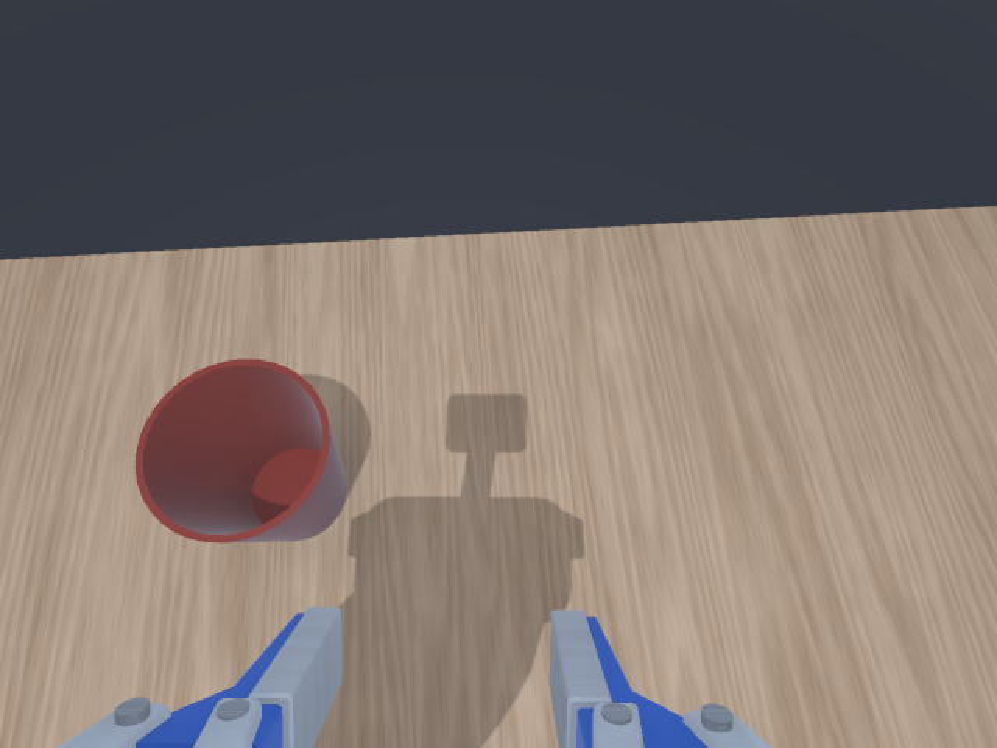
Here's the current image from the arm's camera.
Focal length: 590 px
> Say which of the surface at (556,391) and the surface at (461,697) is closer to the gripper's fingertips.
The surface at (461,697).
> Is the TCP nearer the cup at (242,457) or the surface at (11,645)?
The cup at (242,457).
